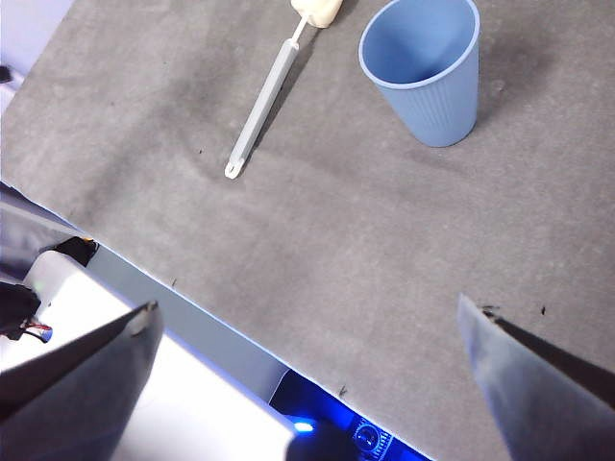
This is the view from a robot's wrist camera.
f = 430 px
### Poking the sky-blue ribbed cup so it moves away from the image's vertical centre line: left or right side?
left

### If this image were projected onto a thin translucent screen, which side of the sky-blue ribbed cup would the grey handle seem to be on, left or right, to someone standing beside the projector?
left

